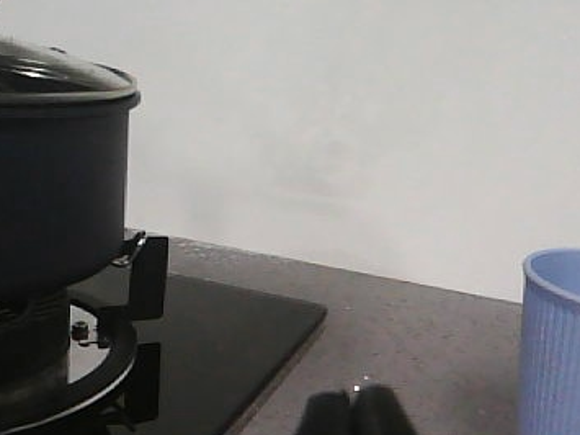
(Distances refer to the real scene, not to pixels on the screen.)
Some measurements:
The spot at (157,58) lies at a distance from the spot at (327,252) of about 20.1 cm.
The spot at (311,28) lies at a distance from the spot at (53,417) of about 34.7 cm.
The spot at (69,159) lies at a distance from the spot at (544,115) of about 35.2 cm.
